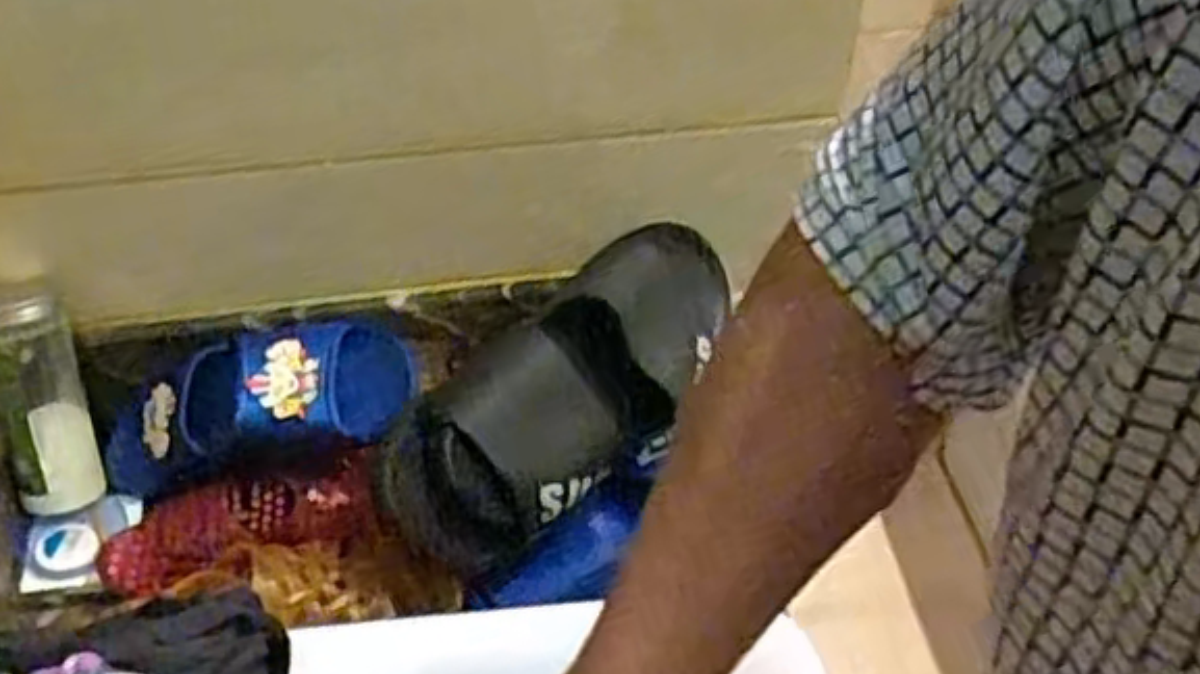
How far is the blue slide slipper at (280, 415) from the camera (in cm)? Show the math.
Opposite edges: (105, 446), (415, 360)
True span across the view ≈ 21.5 cm
Span in the image = √((415 - 105)² + (446 - 360)²) = 322 px
Focal length ≈ 1260 px
Depth = focal length · true span / span in the image = 1260 · 21.5 / 322 = 84.1 cm
